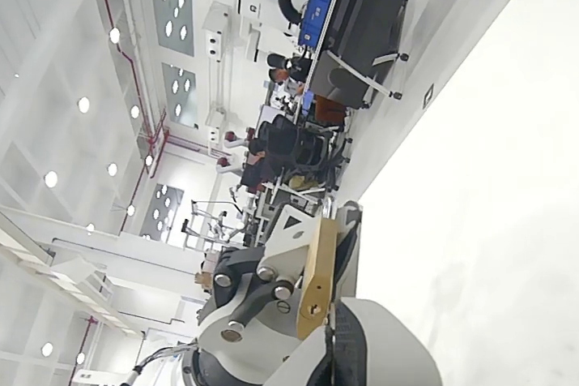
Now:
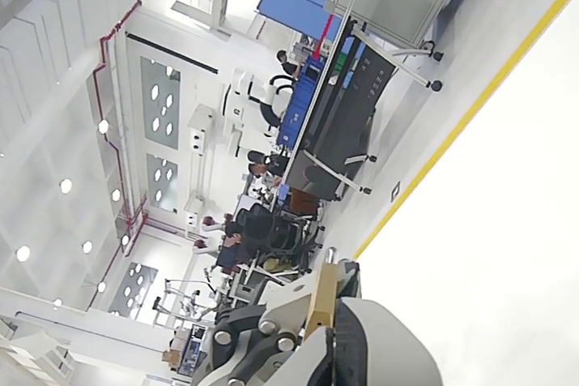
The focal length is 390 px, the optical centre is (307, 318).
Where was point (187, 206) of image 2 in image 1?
[208, 120]
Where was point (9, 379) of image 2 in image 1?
[55, 303]
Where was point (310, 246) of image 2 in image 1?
[337, 160]
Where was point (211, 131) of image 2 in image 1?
[228, 33]
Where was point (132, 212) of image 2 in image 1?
[153, 130]
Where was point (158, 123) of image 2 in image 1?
[171, 27]
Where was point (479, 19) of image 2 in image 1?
out of view
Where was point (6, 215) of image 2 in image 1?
[29, 140]
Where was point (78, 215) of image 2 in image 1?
[99, 135]
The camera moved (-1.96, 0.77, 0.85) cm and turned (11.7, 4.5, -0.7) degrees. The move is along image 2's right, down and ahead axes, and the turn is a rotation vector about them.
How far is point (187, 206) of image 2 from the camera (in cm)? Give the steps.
Same point in image 1: (208, 120)
Lens distortion: small
Corrected for the turn = (208, 120) rotated by (-11.7, -4.5, 0.7) degrees = (186, 208)
Disparity in y = 208 - 206 = 2 px, too small to triangulate
Estimated depth ≈ 693.3 cm
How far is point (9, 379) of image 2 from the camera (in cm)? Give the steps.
Same point in image 1: (55, 303)
Lens distortion: too large to triangulate
Estimated depth ≈ 521.2 cm
